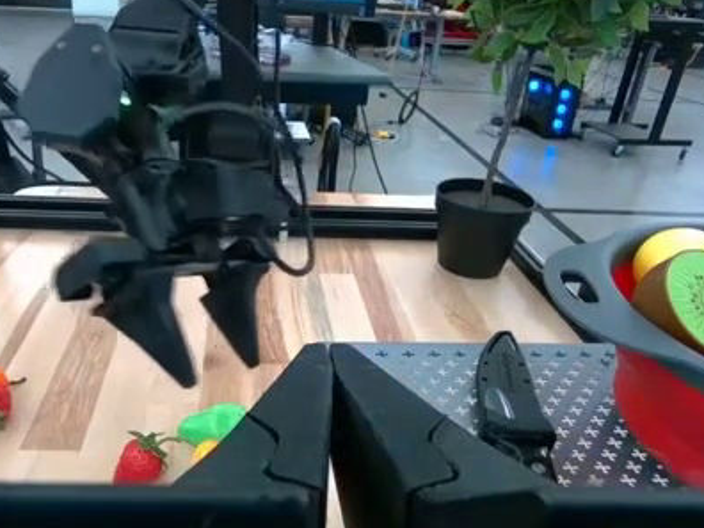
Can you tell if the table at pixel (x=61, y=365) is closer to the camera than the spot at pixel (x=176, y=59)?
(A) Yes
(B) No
B
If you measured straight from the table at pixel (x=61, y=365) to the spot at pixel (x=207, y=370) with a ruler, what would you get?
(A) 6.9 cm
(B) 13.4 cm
B
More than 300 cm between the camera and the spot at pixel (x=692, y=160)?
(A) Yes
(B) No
A
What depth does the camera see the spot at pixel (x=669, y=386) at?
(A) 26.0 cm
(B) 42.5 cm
A
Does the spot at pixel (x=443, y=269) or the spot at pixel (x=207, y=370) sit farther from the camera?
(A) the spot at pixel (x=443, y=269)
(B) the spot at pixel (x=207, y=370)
A
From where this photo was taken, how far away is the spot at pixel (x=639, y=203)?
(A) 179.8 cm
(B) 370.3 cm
B
